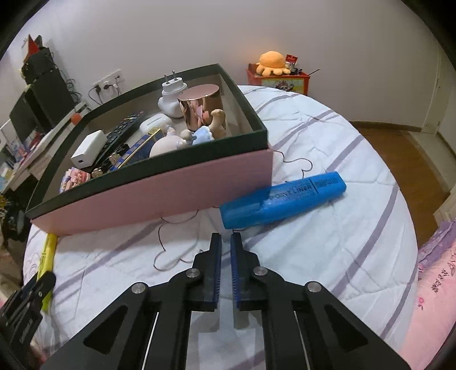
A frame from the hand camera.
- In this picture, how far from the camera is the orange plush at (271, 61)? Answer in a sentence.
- The picture puts the orange plush at (271, 61) at a depth of 70.8 cm.
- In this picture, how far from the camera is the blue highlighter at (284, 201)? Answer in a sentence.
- The picture puts the blue highlighter at (284, 201) at a depth of 11.9 cm.
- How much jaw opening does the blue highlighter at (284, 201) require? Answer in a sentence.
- The real-world width of the blue highlighter at (284, 201) is close to 2.5 cm.
